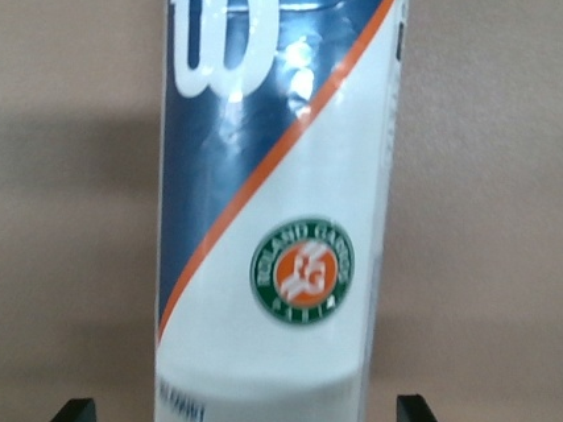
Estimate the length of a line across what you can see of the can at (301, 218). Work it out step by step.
Actual span ~ 6.4 cm
Endpoints: (160, 215), (384, 221)
Span in pixels = sqrt((384 - 160)**2 + (221 - 215)**2) = 224 px
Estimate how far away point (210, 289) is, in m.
0.137
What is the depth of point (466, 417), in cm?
21.6
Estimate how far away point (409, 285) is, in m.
0.206
